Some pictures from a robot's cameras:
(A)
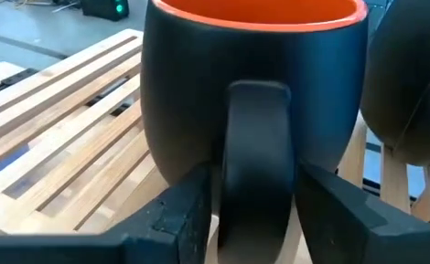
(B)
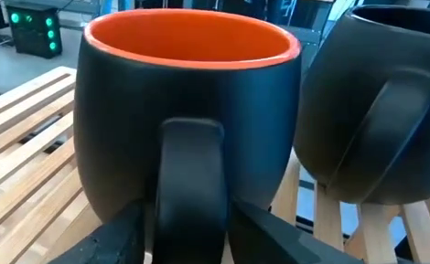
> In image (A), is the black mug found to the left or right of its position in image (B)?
Right
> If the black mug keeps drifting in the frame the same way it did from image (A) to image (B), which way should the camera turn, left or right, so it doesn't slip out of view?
Left
